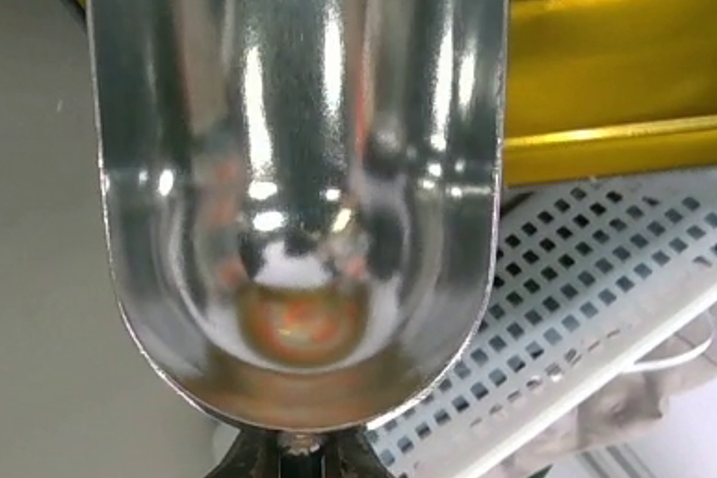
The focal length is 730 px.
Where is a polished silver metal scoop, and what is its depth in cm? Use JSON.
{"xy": [298, 26], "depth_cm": 11.5}
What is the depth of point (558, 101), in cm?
17.8
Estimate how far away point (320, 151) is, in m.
0.121
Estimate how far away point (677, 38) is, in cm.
17.4
